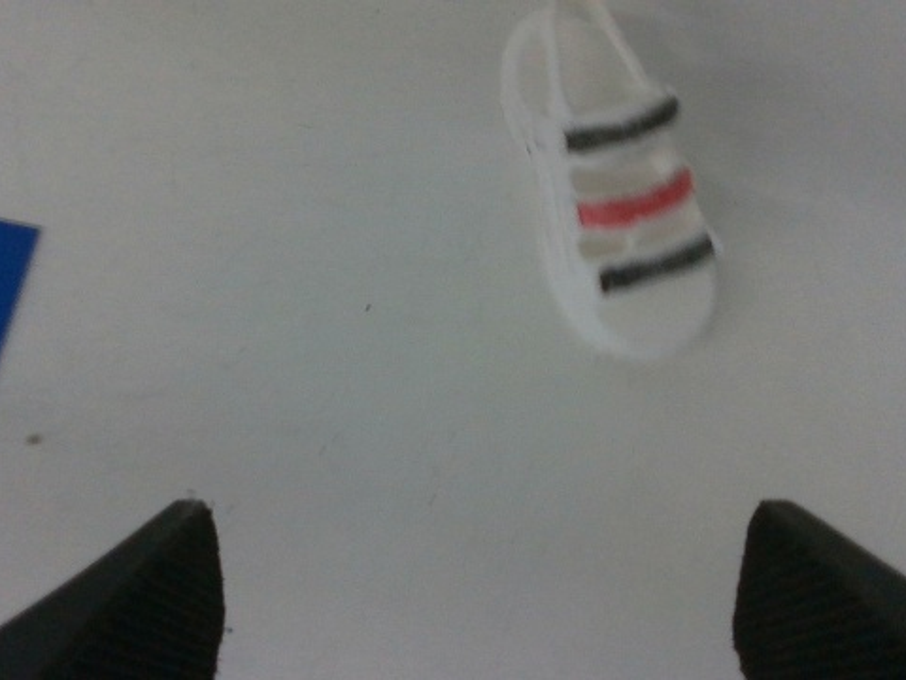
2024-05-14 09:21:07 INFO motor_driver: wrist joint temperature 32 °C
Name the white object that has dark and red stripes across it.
a small shoe or sandal

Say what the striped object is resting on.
The striped object is resting on a pale, flat surface.

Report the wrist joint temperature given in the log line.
The wrist joint temperature is 32 °C.

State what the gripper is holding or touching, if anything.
nothing

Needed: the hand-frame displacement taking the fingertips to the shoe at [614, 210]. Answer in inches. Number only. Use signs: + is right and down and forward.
2.0, -0.5, 6.9

